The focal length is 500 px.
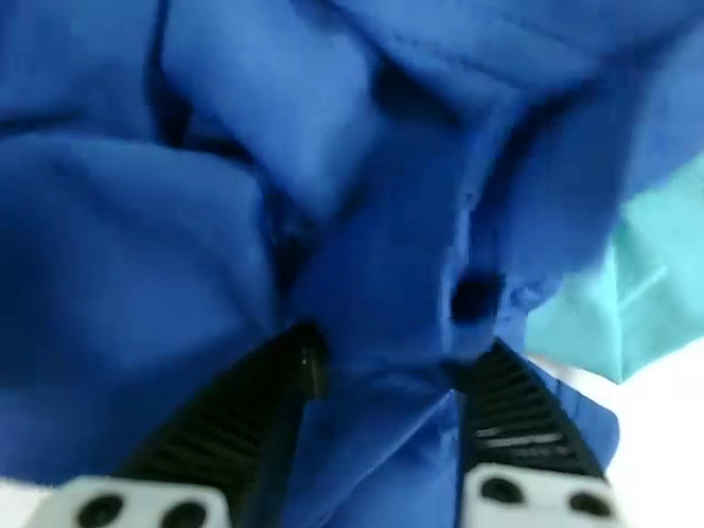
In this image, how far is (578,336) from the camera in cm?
13.1

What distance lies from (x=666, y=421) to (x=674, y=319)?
3.7 centimetres

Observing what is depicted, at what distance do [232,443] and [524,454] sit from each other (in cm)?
5.1

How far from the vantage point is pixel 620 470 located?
15.2 centimetres

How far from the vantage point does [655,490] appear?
153mm

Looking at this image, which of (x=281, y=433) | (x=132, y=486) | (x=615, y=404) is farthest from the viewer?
(x=615, y=404)

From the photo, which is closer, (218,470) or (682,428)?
(218,470)

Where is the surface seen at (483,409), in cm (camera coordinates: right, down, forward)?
(2.5, 2.8, 9.6)

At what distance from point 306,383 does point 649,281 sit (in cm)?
9.0

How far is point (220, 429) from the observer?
3.60 inches

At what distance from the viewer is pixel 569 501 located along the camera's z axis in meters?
0.075

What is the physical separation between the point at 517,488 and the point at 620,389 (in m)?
0.085

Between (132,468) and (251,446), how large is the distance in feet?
0.063

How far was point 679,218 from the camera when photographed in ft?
0.402

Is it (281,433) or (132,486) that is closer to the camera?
(132,486)

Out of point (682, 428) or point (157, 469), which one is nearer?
point (157, 469)

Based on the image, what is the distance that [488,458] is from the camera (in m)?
0.084

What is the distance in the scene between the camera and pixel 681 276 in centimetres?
12.6

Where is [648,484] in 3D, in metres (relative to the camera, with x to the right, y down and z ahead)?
(0.091, 0.068, 0.152)

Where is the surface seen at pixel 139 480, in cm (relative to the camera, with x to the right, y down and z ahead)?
(-3.4, 3.4, 7.9)

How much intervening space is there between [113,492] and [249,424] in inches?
1.01

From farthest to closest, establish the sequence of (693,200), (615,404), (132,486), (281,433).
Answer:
(615,404) > (693,200) > (281,433) > (132,486)

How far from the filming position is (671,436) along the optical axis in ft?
0.482
